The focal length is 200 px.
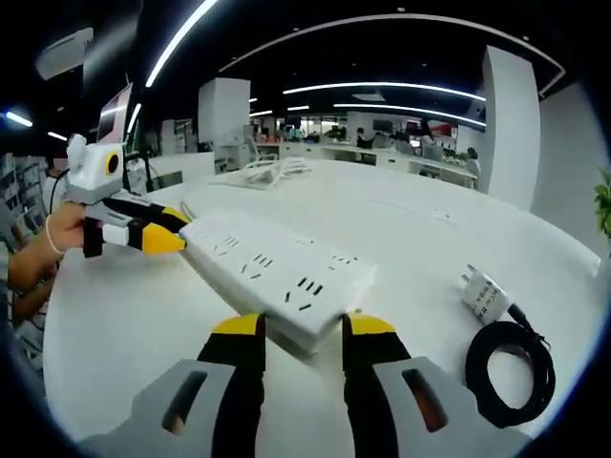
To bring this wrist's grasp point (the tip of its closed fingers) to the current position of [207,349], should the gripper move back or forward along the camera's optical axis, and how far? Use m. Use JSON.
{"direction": "back", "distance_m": 0.060}

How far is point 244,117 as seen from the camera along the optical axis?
4241mm

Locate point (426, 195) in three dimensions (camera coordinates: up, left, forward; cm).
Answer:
(9.5, -33.5, 47.7)

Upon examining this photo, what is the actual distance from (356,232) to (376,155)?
2220 millimetres

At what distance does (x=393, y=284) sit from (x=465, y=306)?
0.08 metres

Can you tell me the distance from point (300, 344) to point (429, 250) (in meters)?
0.20

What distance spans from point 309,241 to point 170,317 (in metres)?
0.14

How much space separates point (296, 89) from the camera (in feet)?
14.51

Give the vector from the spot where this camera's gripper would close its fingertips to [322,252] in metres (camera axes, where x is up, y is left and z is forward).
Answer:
(0.037, -0.003, 0.037)

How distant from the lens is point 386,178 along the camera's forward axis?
65.1 centimetres

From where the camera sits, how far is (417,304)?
14.5cm

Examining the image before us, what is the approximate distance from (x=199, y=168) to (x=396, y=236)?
2180 millimetres

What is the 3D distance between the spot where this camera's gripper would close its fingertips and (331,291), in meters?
0.02

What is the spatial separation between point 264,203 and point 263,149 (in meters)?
3.38

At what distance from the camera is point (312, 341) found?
10.6 centimetres

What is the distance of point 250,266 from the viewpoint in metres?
0.16

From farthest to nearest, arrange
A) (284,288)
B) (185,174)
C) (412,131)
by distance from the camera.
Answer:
(412,131) → (185,174) → (284,288)

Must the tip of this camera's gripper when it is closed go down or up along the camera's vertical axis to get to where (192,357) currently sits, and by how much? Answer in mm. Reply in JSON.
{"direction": "down", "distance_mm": 33}

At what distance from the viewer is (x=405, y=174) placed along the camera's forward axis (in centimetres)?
81.4

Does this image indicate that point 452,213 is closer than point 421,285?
No

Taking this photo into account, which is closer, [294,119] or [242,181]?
[242,181]

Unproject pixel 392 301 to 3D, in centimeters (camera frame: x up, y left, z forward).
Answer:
(-6.1, -7.5, 15.3)

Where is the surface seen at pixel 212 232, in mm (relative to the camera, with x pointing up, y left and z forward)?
(-3, 102, 208)

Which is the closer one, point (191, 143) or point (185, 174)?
point (185, 174)

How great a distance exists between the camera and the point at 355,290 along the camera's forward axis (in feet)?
0.42

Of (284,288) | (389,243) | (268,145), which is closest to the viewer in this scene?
(284,288)

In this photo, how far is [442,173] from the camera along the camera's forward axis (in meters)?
2.16
